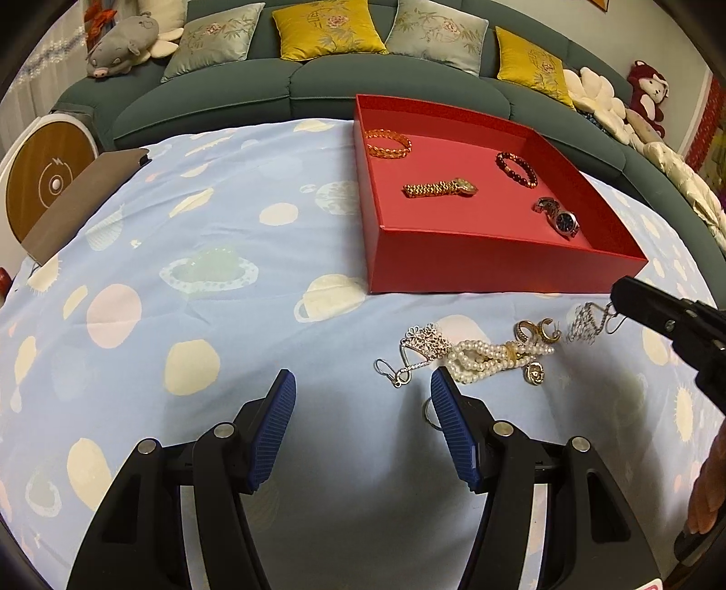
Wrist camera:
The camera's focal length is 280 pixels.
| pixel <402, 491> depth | 10 centimeters |
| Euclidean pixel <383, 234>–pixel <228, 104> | 85 centimeters |
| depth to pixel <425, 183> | 23 centimeters |
